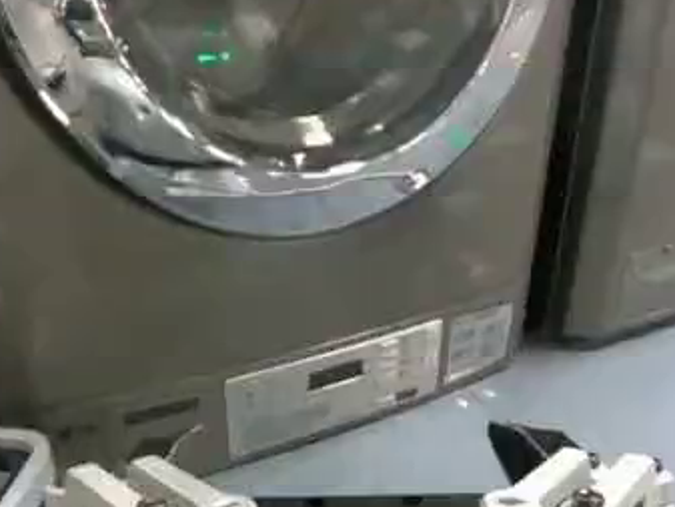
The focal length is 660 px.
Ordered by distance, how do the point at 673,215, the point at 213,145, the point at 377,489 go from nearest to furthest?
the point at 213,145, the point at 377,489, the point at 673,215

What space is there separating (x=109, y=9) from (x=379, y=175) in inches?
11.39

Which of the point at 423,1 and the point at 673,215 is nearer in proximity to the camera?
the point at 423,1

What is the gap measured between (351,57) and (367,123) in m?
0.067

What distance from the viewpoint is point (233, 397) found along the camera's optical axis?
714 mm

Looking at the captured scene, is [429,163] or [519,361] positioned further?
[519,361]

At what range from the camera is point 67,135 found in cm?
52.9

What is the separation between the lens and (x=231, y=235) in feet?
2.091

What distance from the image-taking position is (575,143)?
0.882m

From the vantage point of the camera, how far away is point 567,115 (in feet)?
2.874

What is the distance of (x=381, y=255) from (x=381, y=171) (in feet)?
0.381

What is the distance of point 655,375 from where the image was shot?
0.934 meters

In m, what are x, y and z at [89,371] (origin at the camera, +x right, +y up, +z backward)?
(-0.240, -0.114, -0.628)

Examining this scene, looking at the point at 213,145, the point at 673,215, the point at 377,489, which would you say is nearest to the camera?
the point at 213,145

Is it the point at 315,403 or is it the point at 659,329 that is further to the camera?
the point at 659,329

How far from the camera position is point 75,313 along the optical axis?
0.603 m

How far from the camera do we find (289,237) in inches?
26.23

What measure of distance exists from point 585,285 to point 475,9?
45.3 centimetres

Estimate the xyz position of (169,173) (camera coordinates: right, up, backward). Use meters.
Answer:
(-0.145, 0.068, -0.571)

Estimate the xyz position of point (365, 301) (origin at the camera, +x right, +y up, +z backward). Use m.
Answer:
(0.032, -0.056, -0.759)

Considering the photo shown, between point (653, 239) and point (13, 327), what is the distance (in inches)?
32.59

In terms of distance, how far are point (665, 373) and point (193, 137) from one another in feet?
2.449

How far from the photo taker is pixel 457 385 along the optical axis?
89.4cm
